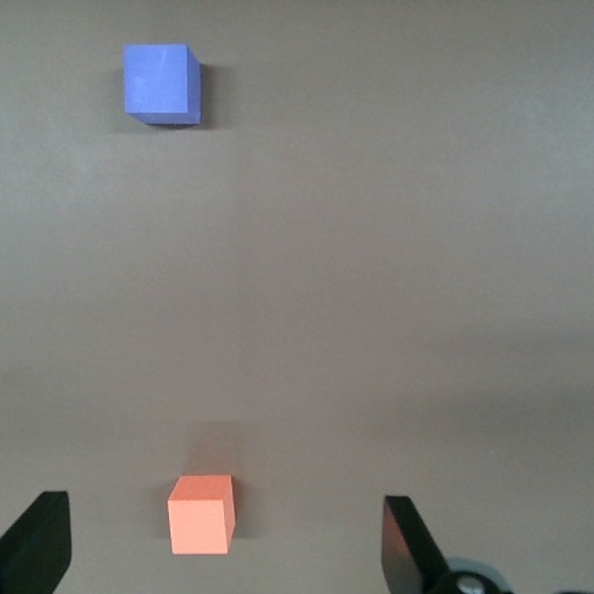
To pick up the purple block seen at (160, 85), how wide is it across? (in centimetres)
7.5 cm
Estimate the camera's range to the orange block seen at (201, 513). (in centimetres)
56.3 cm
